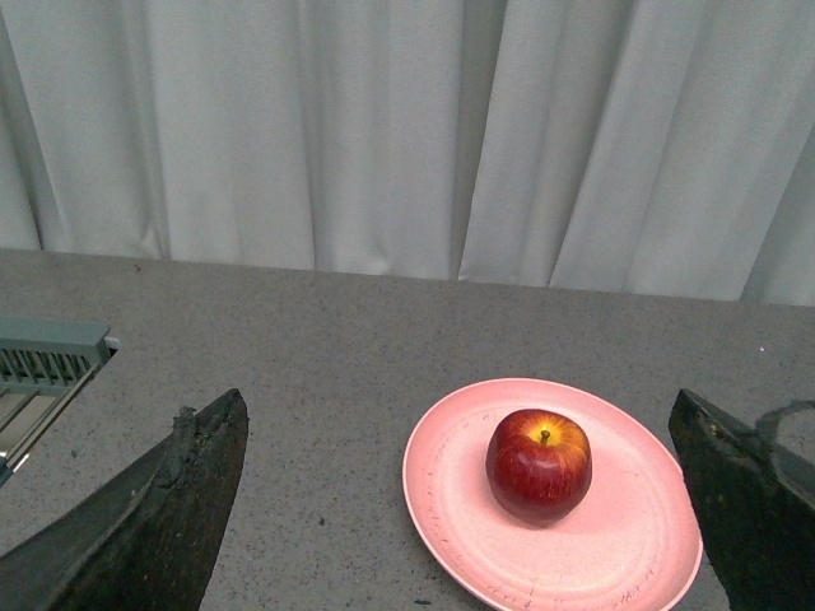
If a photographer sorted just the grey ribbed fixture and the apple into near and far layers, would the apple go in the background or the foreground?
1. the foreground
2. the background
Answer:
1
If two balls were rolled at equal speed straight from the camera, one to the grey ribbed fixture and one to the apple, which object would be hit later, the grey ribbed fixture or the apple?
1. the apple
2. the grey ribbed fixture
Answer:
2
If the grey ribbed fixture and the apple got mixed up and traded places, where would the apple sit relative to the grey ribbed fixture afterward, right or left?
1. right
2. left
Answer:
2
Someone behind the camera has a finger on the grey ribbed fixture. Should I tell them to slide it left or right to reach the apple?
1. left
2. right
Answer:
2
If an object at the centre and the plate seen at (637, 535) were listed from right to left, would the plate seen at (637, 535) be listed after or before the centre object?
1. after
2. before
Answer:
2
